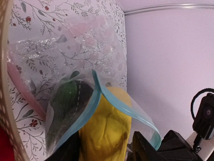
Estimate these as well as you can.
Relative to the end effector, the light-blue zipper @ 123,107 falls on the right.
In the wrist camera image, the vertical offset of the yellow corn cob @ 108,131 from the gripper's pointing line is 1.3 centimeters up.
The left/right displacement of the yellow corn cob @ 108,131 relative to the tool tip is 0.2 centimeters to the right.
